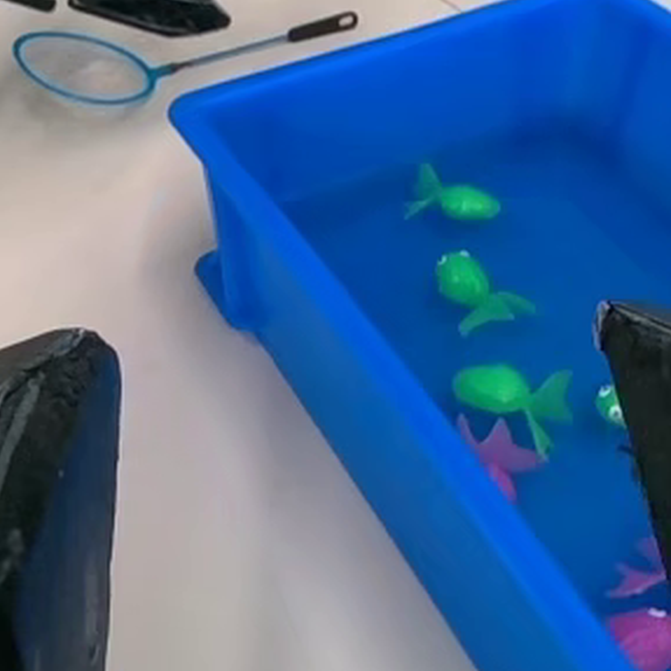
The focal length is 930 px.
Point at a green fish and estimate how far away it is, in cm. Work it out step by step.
Position in the image: (494, 389)
Edges: (479, 364), (567, 422)
Apparent size = sqrt((567 - 479)^2 + (422 - 364)^2) = 105 px
Actual size ≈ 3.3 cm
Distance = focal length * actual size / apparent size = 930 * 3.3 / 105 = 29.2 cm
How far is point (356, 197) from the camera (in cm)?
37.6
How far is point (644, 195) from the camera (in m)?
0.377
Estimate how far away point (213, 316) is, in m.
0.356
